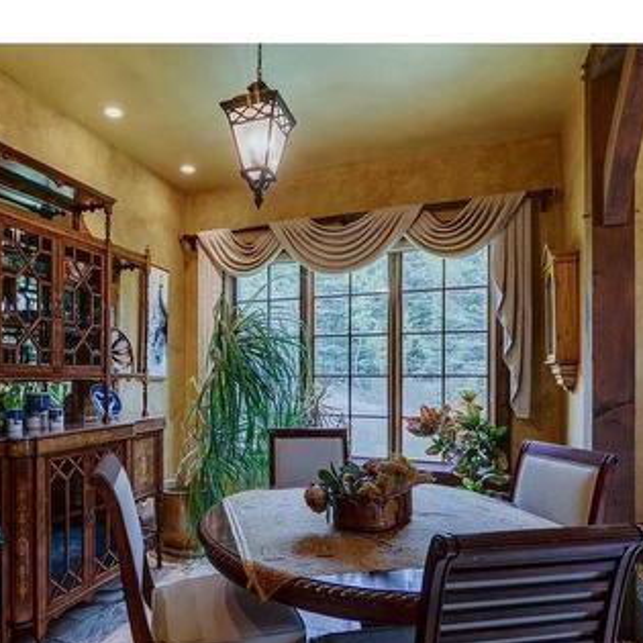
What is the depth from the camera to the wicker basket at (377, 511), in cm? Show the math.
Edges: (332, 517), (412, 509)
Physical size parallel to the image plane ≈ 26.0 cm
Size in the image = sqrt((412 - 332)^2 + (517 - 509)^2) = 80 px
Focal length ≈ 520 px
Distance from the camera = focal length * physical size / size in the image = 520 * 26.0 / 80 = 169.0 cm
